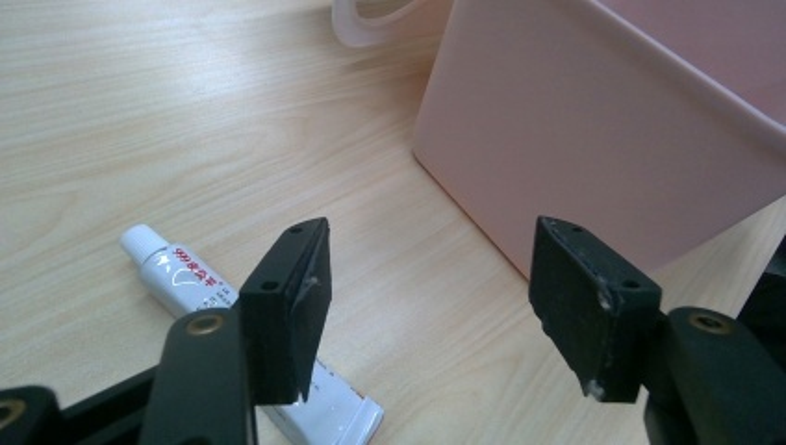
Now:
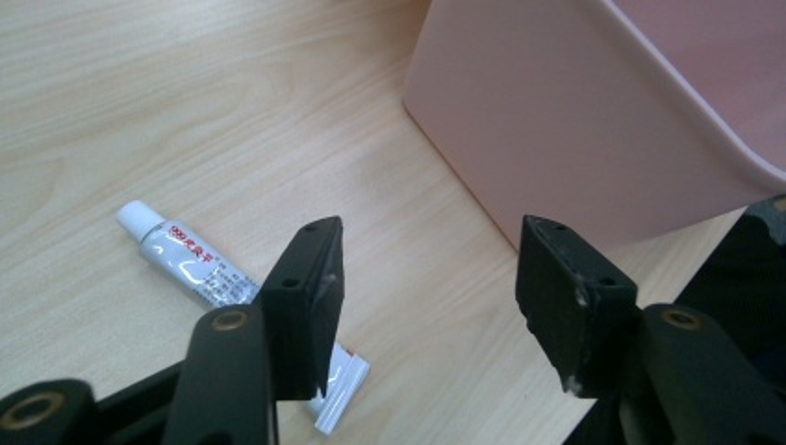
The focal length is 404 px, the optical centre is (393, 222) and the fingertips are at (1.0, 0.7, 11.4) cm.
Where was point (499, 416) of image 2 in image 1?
out of view
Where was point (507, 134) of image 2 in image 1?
[517, 161]
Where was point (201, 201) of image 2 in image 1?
[210, 233]
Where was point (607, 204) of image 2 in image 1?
[630, 216]
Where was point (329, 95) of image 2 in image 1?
[341, 145]
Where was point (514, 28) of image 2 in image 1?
[517, 53]
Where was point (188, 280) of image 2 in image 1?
[186, 301]
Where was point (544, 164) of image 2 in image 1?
[558, 184]
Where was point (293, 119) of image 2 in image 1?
[306, 164]
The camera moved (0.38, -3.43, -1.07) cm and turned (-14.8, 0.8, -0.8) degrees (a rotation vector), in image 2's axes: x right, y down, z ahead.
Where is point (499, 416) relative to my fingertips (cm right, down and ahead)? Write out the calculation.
Same point in image 1: out of view, so can't triangulate
Depth by eye ≈ 19.9 cm
Right of the camera = (x - centre x) × depth / focal length = (499 - 393) × 19.9 / 404 = 5.2 cm
Down from the camera = (y - centre y) × depth / focal length = (416 - 222) × 19.9 / 404 = 9.6 cm
Offset = (right, down, depth) - fingertips = (5.2, 9.6, 19.9) - (1.0, 0.7, 11.4) = (4.2, 8.9, 8.5) cm
Is that point where the fingertips would close? no
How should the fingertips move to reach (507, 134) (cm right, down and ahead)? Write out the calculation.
Same point in image 1: (517, 161)
Lens distortion: small
Without the rotation = (517, 161) rotated by (14.8, -0.8, 0.8) degrees = (522, 50)
Parallax in y = 50 - 134 = -84 px
Pixels from centre = 50 - 222 = -172 px
Depth = (focal length × move down - pixels from centre × move ahead) / parallax = (404 × (-3.43) - (-172) × (-1.07)) / (-84) = (-1385.72 - 184.04) / (-84) = -1569.76 / (-84) = 18.7 cm
Right of the camera = (x - centre x) × depth / focal length = (507 - 393) × 18.7 / 404 = 5.3 cm
Down from the camera = (y - centre y) × depth / focal length = (134 - 222) × 18.7 / 404 = -4.1 cm
Offset = (right, down, depth) - fingertips = (5.3, -4.1, 18.7) - (1.0, 0.7, 11.4) = (4.3, -4.8, 7.3) cm
Is that point where the fingertips would close? no
